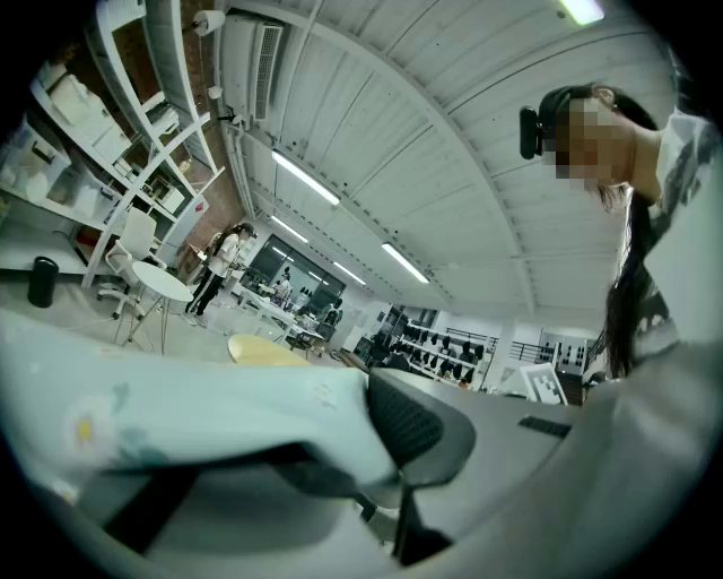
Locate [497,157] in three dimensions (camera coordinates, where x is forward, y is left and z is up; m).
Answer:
(1.086, -1.251, 1.206)

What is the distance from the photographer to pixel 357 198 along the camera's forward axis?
8.736ft

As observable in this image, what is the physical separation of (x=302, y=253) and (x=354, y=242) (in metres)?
1.652

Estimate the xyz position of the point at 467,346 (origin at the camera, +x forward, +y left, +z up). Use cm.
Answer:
(268.2, -188.1, -104.9)

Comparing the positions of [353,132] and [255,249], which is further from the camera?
[255,249]

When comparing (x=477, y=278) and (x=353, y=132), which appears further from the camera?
(x=477, y=278)

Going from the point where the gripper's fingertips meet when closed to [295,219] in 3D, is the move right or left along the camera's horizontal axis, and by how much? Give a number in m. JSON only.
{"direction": "left", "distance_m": 1.768}

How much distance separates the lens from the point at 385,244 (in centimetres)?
276.5

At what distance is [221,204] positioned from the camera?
10.751ft

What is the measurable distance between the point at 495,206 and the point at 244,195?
512.3 centimetres

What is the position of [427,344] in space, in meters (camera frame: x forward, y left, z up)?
(3.457, -1.420, -1.221)

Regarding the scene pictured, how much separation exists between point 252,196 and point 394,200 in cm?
420.8

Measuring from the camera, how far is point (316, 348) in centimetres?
434.2

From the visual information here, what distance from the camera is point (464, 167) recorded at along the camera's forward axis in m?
1.373

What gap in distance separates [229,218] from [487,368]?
7.380 metres

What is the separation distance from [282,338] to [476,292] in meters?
3.736

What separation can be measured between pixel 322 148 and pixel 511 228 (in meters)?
2.625

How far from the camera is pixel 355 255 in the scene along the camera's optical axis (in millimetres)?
4794

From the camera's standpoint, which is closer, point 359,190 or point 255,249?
point 359,190

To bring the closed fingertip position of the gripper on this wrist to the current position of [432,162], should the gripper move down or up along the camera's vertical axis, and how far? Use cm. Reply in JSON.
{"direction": "up", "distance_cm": 141.7}

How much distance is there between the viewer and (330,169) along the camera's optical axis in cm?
229.2

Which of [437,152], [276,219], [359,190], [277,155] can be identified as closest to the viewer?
[437,152]

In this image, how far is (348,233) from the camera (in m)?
3.895

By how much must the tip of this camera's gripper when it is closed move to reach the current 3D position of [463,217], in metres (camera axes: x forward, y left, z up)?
(1.827, -1.318, 0.974)

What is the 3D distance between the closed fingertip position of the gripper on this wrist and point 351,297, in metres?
4.811

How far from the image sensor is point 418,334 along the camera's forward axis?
371.8 centimetres

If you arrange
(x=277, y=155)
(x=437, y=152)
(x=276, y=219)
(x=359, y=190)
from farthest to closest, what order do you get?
(x=276, y=219) → (x=359, y=190) → (x=277, y=155) → (x=437, y=152)
